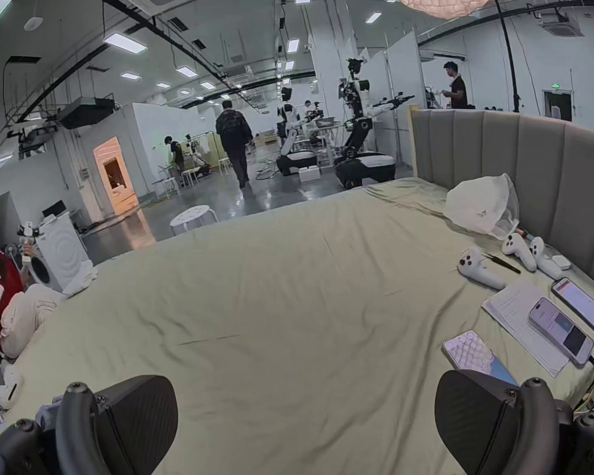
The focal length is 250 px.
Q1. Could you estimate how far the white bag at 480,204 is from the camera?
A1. About 60.4 cm.

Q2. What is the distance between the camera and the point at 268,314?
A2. Roughly 52.2 cm.

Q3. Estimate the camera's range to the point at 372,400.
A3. Around 29.6 cm.

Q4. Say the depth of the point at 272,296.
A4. About 57.6 cm.

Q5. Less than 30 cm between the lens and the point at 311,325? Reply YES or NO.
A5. NO

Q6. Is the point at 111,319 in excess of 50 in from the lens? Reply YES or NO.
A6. NO

